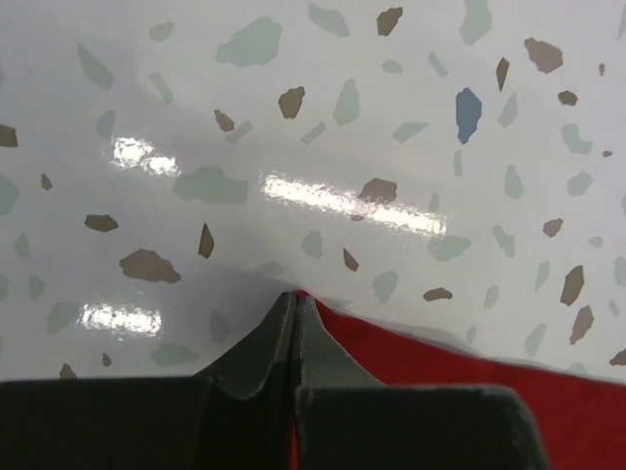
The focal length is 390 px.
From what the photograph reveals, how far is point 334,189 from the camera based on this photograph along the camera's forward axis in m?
0.15

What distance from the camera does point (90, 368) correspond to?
142 mm

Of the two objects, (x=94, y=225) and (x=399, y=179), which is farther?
(x=399, y=179)

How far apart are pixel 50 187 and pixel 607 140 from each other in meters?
0.23

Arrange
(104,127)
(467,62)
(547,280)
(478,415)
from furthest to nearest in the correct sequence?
(547,280), (467,62), (104,127), (478,415)

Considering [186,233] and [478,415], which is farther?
[186,233]

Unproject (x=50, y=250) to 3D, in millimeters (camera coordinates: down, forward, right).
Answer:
(5, 133, -91)

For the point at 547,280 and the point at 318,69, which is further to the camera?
the point at 547,280

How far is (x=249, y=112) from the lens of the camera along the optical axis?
14.0 centimetres

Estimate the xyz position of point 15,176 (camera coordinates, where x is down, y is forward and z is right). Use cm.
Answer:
(-1.9, 12.7, -9.8)

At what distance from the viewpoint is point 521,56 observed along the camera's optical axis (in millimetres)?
160

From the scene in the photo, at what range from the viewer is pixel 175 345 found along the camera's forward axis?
0.486ft

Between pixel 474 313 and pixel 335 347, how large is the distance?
110mm

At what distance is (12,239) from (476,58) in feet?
0.61

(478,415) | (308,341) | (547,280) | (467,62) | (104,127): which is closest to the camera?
(478,415)

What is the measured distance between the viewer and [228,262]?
14.7 cm

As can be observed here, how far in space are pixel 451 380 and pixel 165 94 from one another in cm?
17.2

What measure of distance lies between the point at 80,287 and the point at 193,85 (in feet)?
0.27

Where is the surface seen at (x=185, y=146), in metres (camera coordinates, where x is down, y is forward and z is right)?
(-0.031, 0.137, -0.045)

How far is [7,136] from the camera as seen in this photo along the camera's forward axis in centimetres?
12.5

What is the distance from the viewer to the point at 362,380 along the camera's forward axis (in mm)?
75

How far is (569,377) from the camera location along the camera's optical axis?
19.5 centimetres

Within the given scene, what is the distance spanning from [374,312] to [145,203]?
0.330 ft
